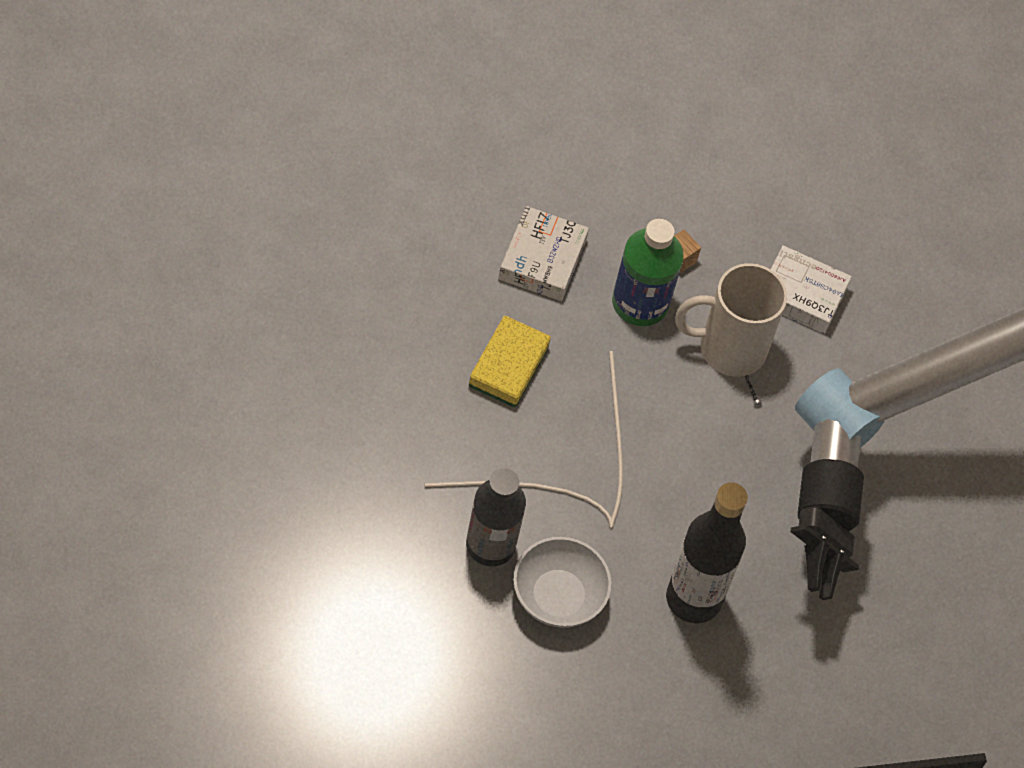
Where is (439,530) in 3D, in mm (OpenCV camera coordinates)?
(-76, 153, 2880)

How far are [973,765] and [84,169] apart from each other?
48.68 inches

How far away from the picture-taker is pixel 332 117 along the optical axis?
3.12 meters

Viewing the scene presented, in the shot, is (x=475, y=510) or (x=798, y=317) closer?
(x=475, y=510)

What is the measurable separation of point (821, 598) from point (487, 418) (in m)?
0.41

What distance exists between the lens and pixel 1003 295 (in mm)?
3099

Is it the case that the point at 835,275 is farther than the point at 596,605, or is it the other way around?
the point at 835,275

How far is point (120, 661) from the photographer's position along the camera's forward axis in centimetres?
277.0

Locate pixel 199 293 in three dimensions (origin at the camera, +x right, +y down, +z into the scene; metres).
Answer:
(-0.340, -0.098, 2.992)

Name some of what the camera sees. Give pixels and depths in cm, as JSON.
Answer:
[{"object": "bowl", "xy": [562, 582], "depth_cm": 286.0}, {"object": "box", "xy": [543, 253], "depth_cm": 303.1}]

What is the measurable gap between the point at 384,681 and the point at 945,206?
2.894 ft

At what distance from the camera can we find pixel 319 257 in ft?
9.94

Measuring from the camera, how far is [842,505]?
281.2cm

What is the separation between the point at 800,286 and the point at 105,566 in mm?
824

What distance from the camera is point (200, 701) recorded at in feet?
9.05

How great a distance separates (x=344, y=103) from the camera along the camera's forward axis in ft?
10.29

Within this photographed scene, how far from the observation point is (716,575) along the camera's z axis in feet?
9.05
